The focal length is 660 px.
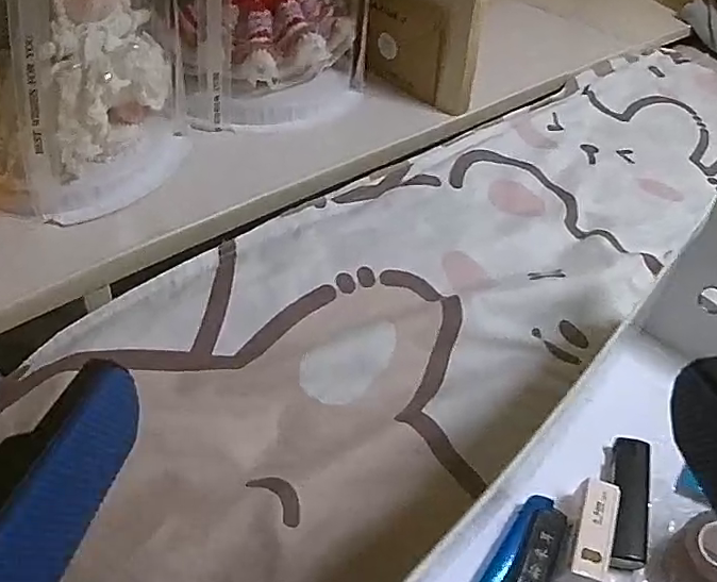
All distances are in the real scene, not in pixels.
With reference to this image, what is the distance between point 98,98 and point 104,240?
0.090 meters

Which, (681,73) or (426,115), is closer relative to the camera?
(426,115)

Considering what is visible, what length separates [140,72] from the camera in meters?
0.402

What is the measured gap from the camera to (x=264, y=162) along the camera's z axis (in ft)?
1.543

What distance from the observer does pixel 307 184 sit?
461mm

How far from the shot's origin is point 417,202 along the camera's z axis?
463 mm

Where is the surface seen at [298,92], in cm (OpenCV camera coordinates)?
(-5.0, -15.9, 51.1)

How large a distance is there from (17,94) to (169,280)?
14.4 centimetres

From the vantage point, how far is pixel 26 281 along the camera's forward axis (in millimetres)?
360

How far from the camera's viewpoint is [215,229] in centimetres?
42.4

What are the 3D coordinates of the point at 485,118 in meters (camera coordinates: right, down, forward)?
(0.115, -0.154, 0.568)

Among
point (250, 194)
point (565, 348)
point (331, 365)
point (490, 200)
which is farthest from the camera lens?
point (490, 200)

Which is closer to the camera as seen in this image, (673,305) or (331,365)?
(331,365)

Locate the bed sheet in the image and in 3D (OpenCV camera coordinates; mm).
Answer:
[235,408], at (-63, 62, 333)

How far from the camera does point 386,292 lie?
1.317 feet

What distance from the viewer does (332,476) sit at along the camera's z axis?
307 mm

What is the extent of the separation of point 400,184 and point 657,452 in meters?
0.258

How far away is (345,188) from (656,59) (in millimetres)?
532
